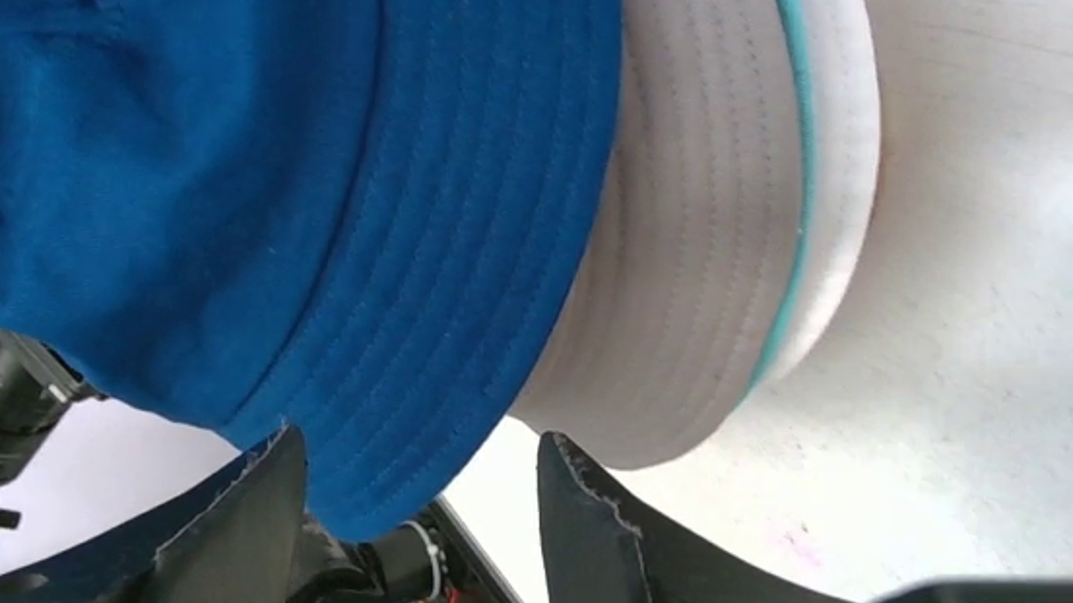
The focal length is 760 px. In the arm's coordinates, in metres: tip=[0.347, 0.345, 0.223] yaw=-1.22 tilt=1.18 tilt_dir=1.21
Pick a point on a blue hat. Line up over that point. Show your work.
Blue hat: pixel (260, 146)
Going straight down, the gripper lands at: (982, 345)
Offset right in the picture ≈ -0.041 m
Offset up in the picture ≈ 0.057 m
Picture right, in the arm's axes = (cos(yaw), sin(yaw)) = (cos(-1.22), sin(-1.22)) = (0.344, -0.939)
Picture up, in the arm's axes = (-sin(yaw), cos(yaw)) = (0.939, 0.344)
Move = offset right * picture right + offset up * picture up = -0.041 * (0.344, -0.939) + 0.057 * (0.939, 0.344) = (0.039, 0.058) m
New position = tip + move = (0.347, 0.345) + (0.039, 0.058) = (0.386, 0.403) m
Length of the move = sqrt(0.039^2 + 0.058^2) = 0.070 m
Already lined up (within 0.02 m)? 0.070 >= 0.02, so no
